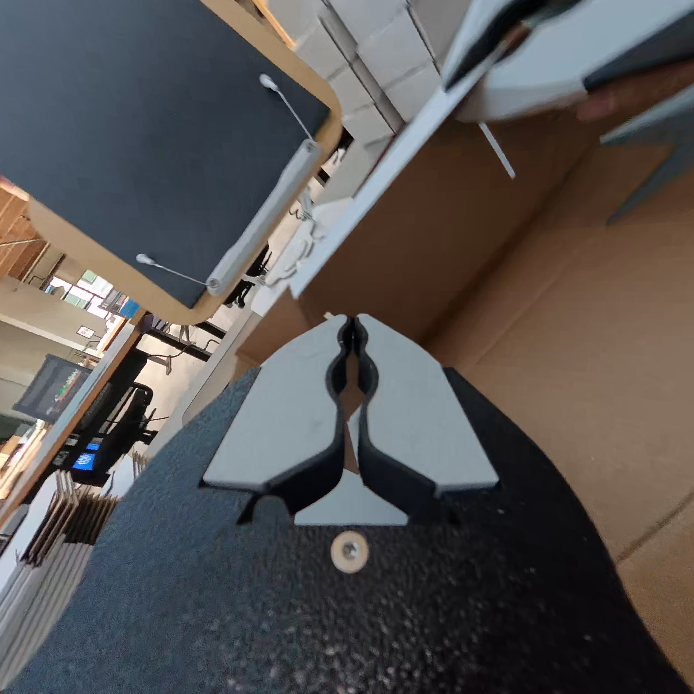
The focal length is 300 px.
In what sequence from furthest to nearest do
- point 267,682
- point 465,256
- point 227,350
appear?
1. point 227,350
2. point 465,256
3. point 267,682

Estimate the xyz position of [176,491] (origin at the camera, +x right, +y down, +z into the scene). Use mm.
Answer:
(-34, 29, 62)

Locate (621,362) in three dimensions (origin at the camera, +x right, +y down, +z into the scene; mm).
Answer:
(128, 7, 139)

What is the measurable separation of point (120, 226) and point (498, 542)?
0.450 metres

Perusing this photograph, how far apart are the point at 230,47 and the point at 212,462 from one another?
458 mm

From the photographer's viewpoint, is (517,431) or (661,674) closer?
(661,674)

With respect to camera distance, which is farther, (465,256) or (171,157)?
(171,157)

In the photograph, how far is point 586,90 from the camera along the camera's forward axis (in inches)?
4.46

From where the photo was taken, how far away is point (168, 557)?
5.3 centimetres

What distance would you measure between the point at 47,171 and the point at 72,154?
33mm

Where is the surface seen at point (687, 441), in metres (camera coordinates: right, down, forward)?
(0.130, 0.036, 0.114)

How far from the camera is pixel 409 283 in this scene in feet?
0.647

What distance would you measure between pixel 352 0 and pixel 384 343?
442mm

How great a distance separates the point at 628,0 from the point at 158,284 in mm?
414

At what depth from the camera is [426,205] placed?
17.4cm

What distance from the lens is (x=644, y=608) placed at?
104mm

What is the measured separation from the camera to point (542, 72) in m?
0.116

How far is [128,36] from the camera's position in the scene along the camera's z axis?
33.0 cm

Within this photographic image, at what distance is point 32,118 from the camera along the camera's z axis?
13.23 inches

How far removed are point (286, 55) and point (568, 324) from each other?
41.0 centimetres

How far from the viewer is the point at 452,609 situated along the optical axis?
0.043 metres

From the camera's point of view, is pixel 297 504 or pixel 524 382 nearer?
pixel 297 504

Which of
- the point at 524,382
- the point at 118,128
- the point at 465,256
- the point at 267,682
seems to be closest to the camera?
the point at 267,682
